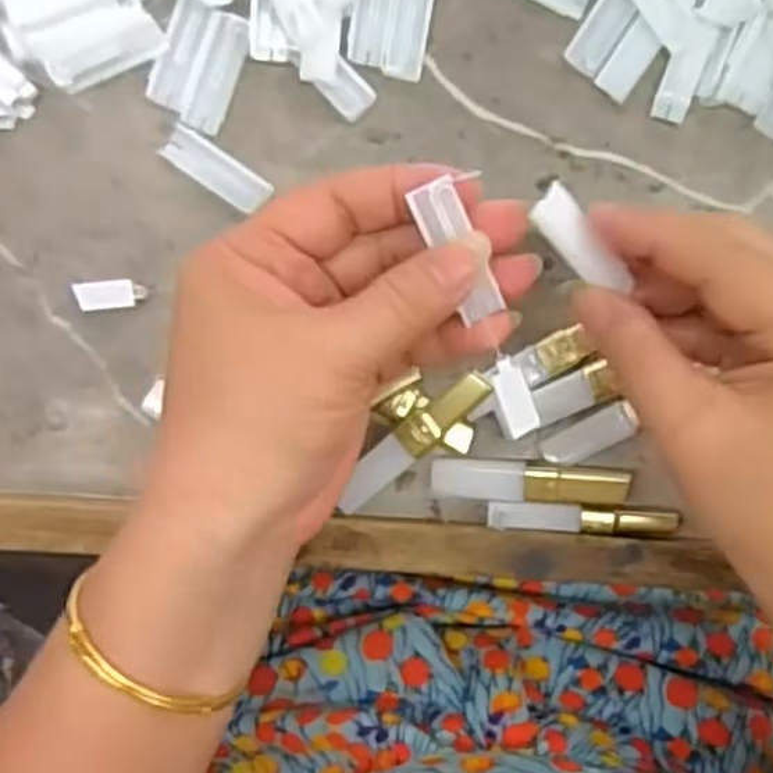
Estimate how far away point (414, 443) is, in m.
0.347
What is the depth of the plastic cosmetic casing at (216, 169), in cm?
34.8
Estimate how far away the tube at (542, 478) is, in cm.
35.8
